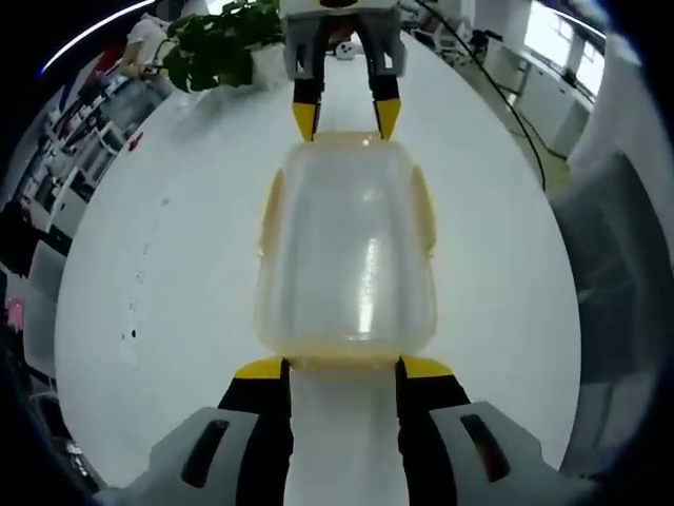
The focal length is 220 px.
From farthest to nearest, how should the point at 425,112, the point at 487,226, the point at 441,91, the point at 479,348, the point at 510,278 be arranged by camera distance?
1. the point at 441,91
2. the point at 425,112
3. the point at 487,226
4. the point at 510,278
5. the point at 479,348

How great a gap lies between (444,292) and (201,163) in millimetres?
396

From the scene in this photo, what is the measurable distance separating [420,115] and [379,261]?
284 mm

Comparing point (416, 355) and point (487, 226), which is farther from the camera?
point (487, 226)

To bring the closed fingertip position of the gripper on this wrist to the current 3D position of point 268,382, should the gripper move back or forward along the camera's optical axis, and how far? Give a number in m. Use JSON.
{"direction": "back", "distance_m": 0.044}

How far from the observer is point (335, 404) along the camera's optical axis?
0.156 meters

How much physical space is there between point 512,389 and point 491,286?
0.373 feet

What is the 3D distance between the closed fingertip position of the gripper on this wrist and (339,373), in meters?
0.062

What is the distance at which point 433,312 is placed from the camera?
0.185m

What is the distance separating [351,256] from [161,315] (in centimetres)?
23.5

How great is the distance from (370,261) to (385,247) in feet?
0.071

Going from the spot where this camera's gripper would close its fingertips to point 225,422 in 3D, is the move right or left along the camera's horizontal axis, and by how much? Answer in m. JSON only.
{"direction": "left", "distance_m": 0.035}

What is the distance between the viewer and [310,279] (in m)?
0.198

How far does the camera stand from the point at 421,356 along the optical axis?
0.555 feet

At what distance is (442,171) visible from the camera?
0.832 feet

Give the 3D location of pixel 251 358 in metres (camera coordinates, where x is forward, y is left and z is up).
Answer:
(0.175, 0.083, -0.096)

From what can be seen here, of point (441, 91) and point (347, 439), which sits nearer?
point (347, 439)

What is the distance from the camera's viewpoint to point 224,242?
229mm

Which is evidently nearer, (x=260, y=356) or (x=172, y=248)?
(x=260, y=356)

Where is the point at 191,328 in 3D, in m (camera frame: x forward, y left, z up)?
(0.188, 0.160, -0.079)

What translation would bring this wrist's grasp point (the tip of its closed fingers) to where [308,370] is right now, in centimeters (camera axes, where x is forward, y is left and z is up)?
(4.0, 2.6, -4.5)

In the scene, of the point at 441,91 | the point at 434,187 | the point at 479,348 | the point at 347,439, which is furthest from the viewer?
the point at 441,91

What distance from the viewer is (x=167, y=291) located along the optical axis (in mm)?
207

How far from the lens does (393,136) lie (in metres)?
0.287

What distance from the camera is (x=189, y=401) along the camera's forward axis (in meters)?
0.153

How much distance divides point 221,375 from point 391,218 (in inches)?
9.02

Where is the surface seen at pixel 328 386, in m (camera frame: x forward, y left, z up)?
(0.163, 0.012, -0.111)
